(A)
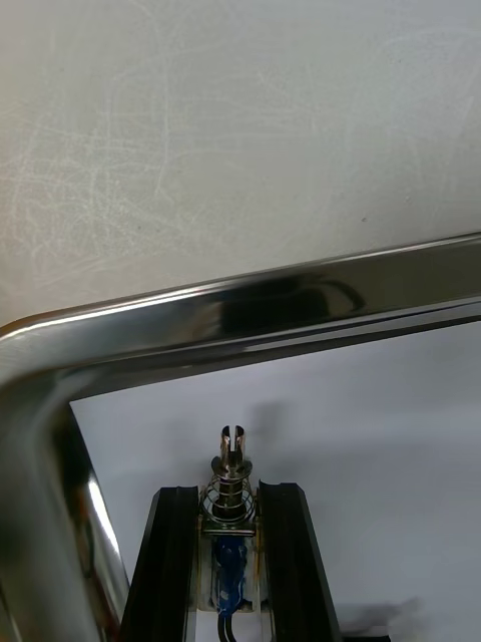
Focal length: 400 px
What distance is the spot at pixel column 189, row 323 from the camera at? About 78mm
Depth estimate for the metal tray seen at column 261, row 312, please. About 77mm
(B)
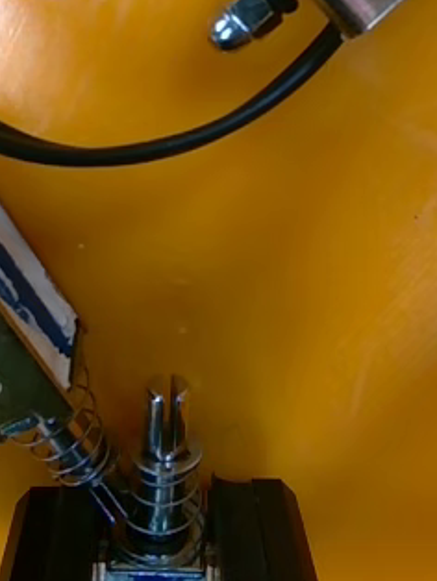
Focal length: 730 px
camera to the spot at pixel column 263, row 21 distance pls About 63mm
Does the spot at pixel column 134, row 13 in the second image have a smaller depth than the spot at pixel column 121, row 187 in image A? Yes
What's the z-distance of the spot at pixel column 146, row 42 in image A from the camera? About 96mm
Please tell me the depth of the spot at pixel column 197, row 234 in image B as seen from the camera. About 86mm
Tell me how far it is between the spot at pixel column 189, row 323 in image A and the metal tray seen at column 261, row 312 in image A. About 14mm
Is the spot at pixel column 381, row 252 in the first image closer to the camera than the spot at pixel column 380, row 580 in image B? Yes
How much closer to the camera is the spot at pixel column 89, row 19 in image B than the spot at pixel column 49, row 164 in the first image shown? 31mm
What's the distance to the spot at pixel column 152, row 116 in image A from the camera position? About 99mm
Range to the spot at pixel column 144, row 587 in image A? About 73mm
